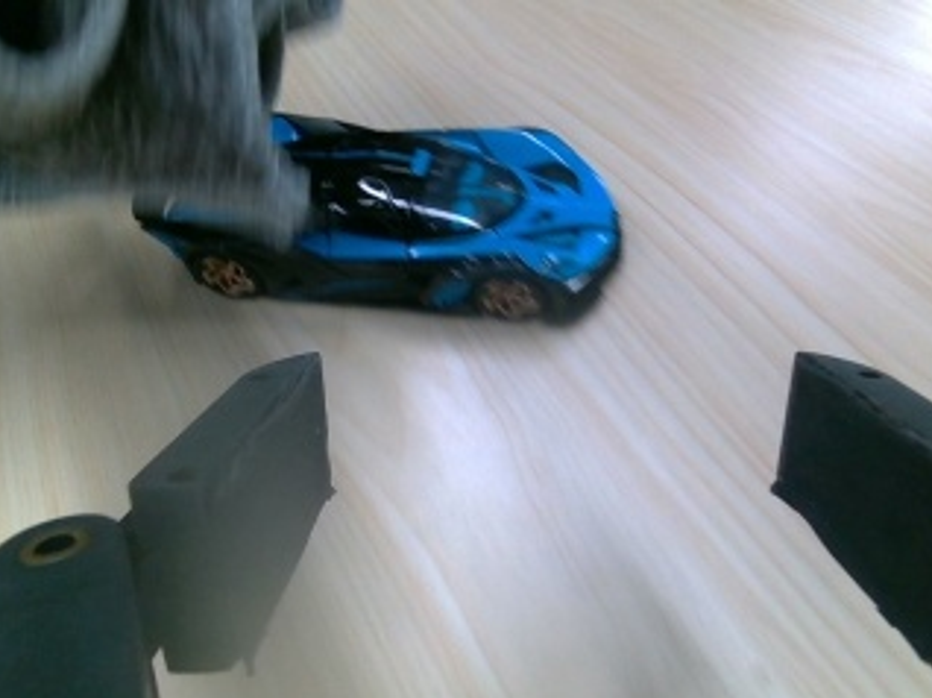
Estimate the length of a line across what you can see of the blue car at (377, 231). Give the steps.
True span ≈ 5.5 cm
Opposite edges: (371, 304), (386, 134)
Apparent span = √((386 − 371)² + (304 − 134)²) = 171 px
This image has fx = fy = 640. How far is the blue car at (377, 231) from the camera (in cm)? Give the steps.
Depth = focal length × true span ÷ apparent span = 640 × 5.5 ÷ 171 = 20.6 cm
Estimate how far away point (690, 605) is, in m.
0.149
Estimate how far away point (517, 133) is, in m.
0.214
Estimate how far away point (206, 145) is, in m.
0.126
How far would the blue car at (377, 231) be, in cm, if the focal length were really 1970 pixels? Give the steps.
Depth = focal length × true span ÷ apparent span = 1970 × 5.5 ÷ 171 = 63.4 cm
